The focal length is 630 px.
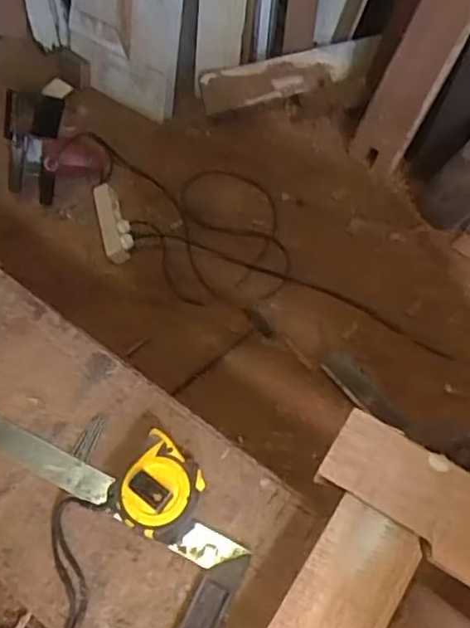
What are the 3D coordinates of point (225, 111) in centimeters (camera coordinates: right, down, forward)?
(-2.6, -52.4, 163.9)

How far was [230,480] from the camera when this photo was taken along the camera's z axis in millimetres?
526

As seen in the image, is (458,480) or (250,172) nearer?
(458,480)

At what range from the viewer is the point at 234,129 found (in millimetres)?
1646

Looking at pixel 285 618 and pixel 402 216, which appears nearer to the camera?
pixel 285 618

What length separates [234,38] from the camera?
1515 millimetres

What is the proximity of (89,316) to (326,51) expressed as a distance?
878mm

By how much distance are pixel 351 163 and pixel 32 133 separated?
29.36 inches

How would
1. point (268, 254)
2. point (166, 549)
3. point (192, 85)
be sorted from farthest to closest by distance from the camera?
point (192, 85) → point (268, 254) → point (166, 549)

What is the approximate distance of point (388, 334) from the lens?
1310 mm

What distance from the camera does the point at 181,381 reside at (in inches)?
51.13

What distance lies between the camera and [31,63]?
1.710m

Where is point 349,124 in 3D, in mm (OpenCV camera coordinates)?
(279, -461, 1544)

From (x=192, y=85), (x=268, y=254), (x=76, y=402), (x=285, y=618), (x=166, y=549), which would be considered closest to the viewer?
(x=285, y=618)

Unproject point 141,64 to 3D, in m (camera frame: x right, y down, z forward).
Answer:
(-0.228, -0.606, 1.533)

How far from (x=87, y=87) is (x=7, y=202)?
1.265 feet

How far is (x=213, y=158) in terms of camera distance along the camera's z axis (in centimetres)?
155.7

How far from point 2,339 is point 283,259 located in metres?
0.907

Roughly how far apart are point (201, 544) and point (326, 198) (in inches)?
43.91

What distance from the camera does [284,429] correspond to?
4.039ft

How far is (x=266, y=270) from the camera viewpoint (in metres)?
1.417

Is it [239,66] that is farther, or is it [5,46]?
[5,46]

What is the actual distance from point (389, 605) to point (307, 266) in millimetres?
1007
